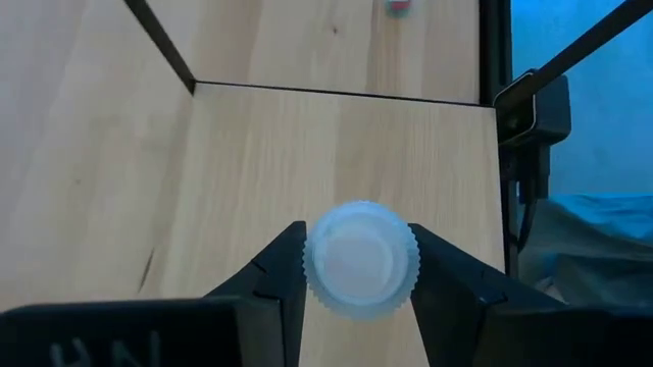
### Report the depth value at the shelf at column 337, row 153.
8.1 in

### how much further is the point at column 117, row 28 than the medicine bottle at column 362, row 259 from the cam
7.1 in

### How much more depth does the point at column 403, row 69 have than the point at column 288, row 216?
3.2 in

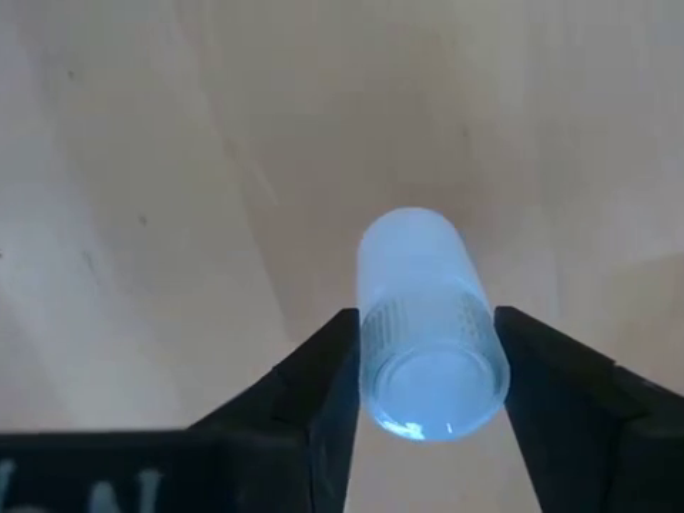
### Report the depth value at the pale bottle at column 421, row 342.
3.5 in

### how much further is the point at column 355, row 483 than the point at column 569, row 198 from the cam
2.0 in

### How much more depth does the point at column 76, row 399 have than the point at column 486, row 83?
2.3 in

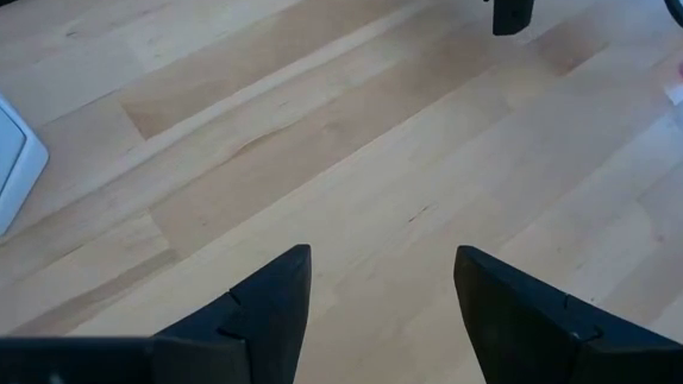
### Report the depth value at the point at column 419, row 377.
11.9 in

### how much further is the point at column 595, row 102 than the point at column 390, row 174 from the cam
2.1 in

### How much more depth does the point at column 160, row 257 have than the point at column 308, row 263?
7.3 in

